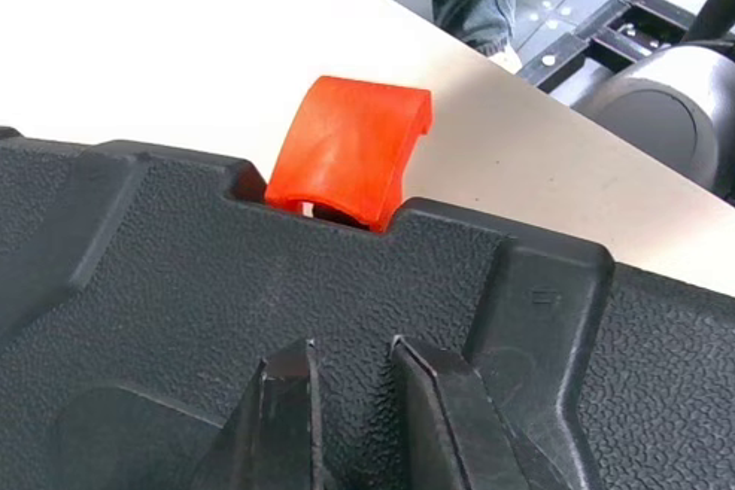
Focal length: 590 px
The orange latch — how wide is it in reality in m?
0.028m
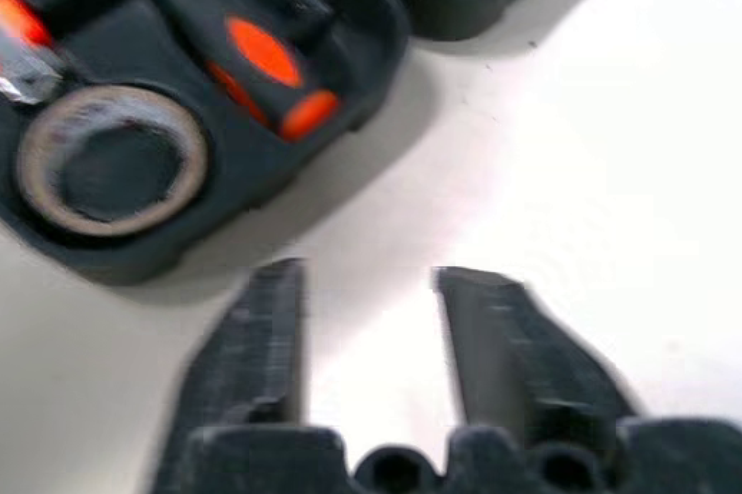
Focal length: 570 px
The tape roll — how wide is it in reality in m?
0.058m
